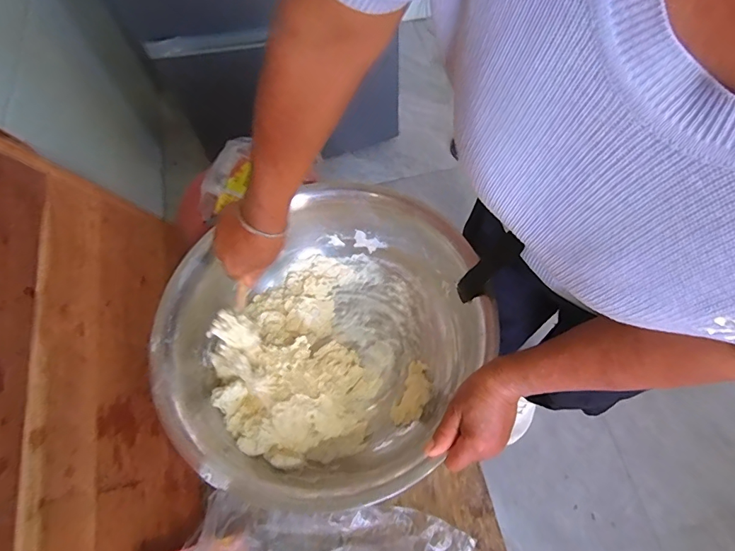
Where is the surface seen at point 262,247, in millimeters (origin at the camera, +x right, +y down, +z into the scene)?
(-116, -31, 518)

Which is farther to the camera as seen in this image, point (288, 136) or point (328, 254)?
point (328, 254)

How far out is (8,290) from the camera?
47.8 centimetres

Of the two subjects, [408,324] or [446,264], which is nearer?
[446,264]

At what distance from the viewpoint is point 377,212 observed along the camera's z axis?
0.623 m

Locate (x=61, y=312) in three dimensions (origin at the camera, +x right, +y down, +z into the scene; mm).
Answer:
(-324, 40, 514)

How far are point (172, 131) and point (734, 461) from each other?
1.875 metres

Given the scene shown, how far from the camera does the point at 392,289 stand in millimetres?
678

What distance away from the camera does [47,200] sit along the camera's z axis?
55.9 centimetres

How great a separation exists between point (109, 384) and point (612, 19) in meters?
0.571

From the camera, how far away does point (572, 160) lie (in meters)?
0.215

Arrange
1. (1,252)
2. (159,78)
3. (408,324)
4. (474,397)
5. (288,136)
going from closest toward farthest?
(288,136)
(474,397)
(1,252)
(408,324)
(159,78)

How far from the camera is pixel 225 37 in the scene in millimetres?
1124

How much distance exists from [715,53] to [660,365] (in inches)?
9.50

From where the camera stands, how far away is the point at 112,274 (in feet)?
1.942

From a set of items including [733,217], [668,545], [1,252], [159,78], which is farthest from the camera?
[159,78]

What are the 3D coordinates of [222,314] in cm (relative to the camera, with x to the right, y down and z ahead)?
(-17.5, 4.8, 56.9)

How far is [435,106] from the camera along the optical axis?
5.452 feet

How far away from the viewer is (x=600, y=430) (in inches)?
42.78

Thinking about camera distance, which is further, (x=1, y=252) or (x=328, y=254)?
(x=328, y=254)

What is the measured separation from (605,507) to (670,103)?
1.153 m

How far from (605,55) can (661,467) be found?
47.56 inches

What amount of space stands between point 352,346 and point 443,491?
0.739ft
